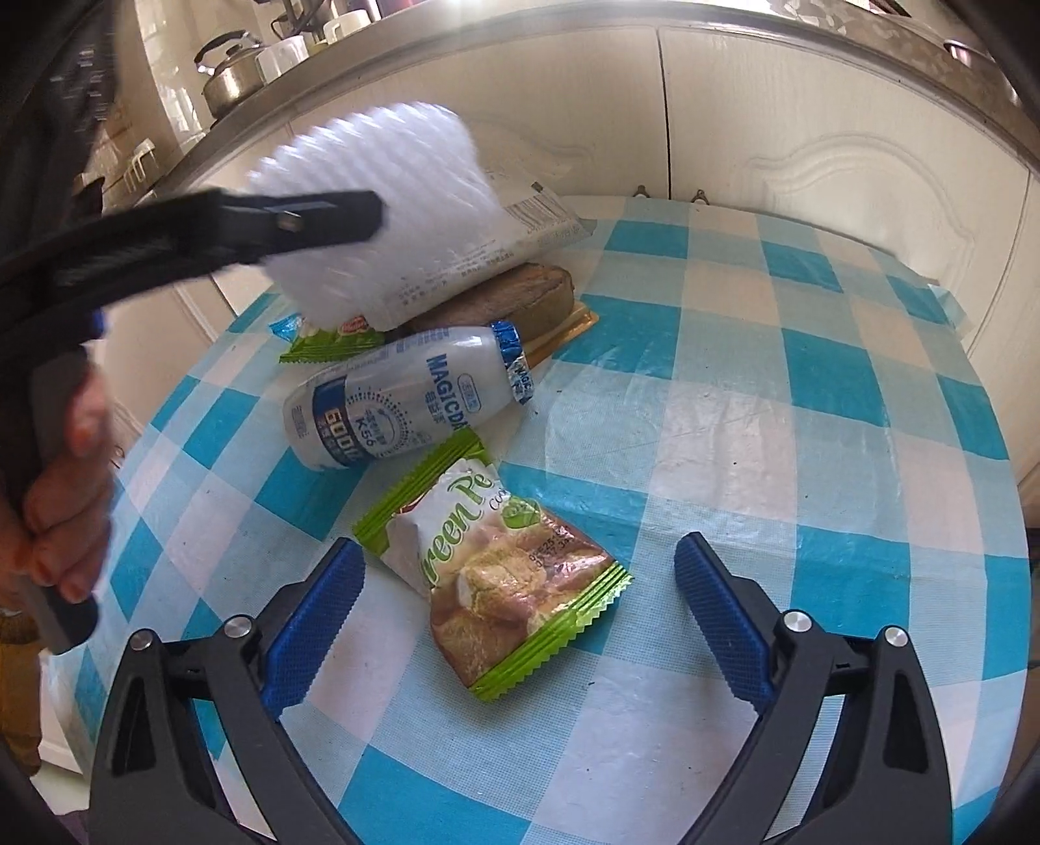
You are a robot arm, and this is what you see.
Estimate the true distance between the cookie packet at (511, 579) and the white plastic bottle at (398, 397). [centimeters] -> 7.1 cm
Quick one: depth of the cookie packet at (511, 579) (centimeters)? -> 10.3 cm
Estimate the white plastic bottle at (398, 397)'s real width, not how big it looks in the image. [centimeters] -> 3.9 cm
